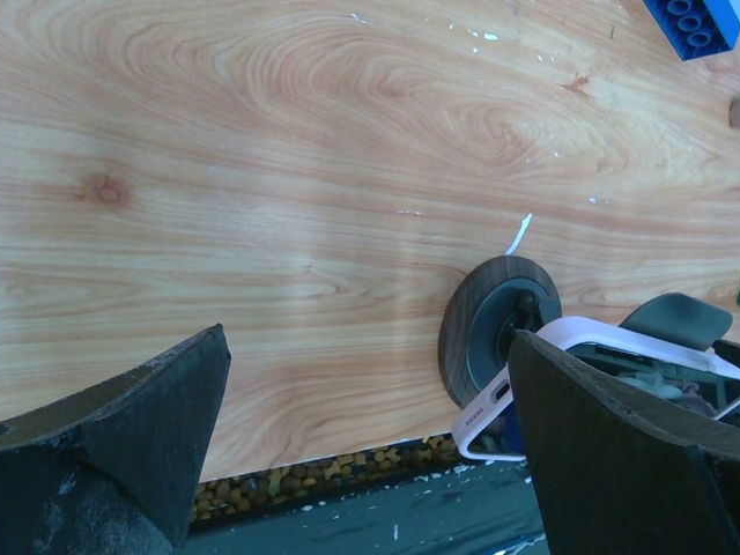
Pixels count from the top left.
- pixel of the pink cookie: Pink cookie not visible
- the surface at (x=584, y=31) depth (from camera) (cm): 29.3
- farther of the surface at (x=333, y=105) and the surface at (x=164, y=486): surface at (x=333, y=105)
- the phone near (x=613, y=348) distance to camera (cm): 17.8
